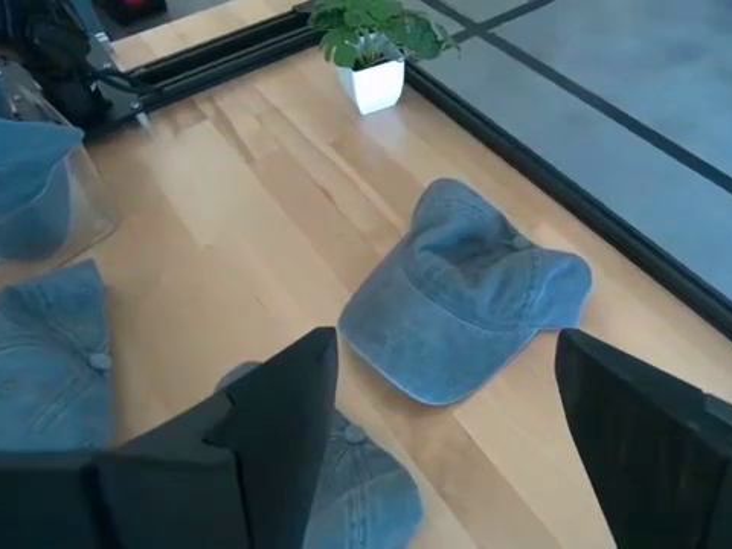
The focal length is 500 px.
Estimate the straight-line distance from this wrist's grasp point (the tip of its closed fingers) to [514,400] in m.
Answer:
0.318

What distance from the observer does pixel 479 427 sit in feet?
1.272

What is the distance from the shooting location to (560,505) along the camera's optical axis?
349 millimetres

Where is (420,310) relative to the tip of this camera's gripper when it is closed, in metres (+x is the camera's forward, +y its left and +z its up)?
(0.295, -0.025, -0.011)

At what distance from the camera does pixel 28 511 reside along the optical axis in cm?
3.8

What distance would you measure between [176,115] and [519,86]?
1702 mm

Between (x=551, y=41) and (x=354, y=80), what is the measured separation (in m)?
1.976

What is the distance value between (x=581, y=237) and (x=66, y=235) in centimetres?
50.7

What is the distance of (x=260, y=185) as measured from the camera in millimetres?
568

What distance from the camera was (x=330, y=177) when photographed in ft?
1.853

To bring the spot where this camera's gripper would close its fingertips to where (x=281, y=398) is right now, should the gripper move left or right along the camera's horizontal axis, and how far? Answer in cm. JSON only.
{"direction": "left", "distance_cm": 3.2}

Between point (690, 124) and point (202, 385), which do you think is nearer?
point (202, 385)

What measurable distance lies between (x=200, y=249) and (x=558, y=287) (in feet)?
1.154

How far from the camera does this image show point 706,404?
0.067 metres

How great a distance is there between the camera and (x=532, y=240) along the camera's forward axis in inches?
19.22

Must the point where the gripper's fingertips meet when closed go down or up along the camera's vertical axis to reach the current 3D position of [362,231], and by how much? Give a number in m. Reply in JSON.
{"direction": "up", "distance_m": 0.063}

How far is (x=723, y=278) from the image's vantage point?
1371 mm

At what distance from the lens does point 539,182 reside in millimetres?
524

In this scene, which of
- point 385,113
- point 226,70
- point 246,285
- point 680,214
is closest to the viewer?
point 246,285

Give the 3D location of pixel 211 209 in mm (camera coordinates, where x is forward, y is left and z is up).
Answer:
(552, 166, 70)

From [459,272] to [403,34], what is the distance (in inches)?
11.69

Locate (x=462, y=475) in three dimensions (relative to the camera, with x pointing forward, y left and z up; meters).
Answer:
(0.369, -0.073, -0.151)

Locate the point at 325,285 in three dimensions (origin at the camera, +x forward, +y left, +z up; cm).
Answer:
(48.1, 3.8, -1.1)

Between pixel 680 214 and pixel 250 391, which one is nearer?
pixel 250 391

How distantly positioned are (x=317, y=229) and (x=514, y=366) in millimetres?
242

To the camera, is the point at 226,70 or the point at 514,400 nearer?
the point at 514,400

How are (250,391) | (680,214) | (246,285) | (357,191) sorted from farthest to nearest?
1. (680,214)
2. (357,191)
3. (246,285)
4. (250,391)
